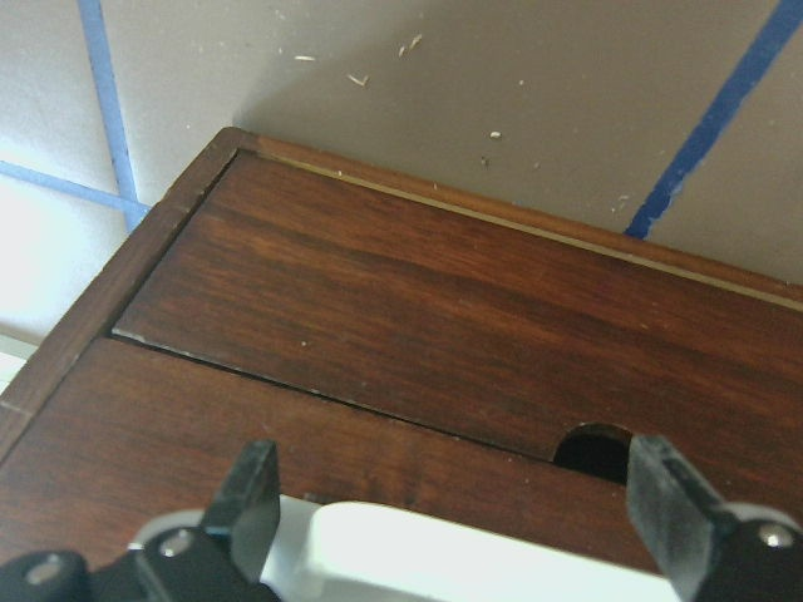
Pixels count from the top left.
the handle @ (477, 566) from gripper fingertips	38mm
